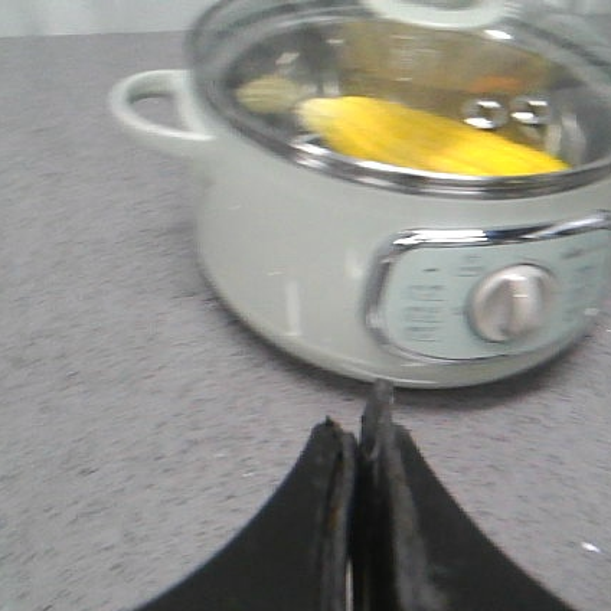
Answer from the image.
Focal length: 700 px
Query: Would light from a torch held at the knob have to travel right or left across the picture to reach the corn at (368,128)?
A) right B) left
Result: B)
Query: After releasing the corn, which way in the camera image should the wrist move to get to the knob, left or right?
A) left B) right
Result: B)
